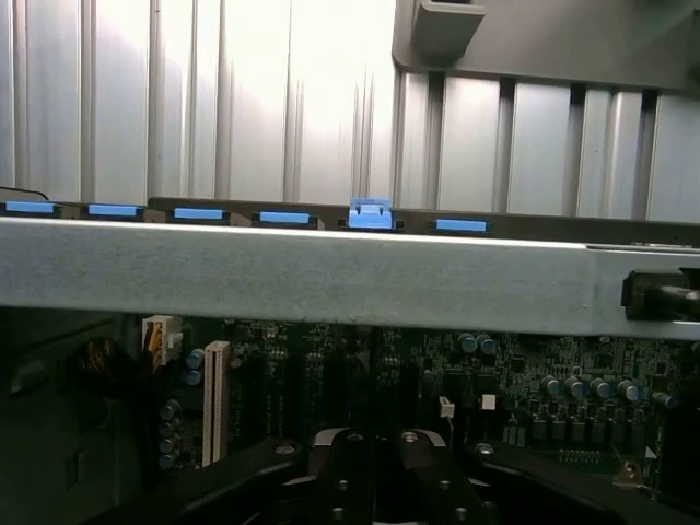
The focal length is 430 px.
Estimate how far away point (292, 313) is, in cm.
7.9
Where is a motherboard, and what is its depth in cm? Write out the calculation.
Position in the image: (586, 401)
Edge pixels: (159, 395), (674, 408)
Apparent size = √((674 - 159)² + (408 - 395)²) = 515 px
Real size ≈ 27.8 cm
Depth = focal length · real size / apparent size = 430 · 27.8 / 515 = 23.2 cm
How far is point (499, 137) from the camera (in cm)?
24.1
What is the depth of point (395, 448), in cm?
10.4
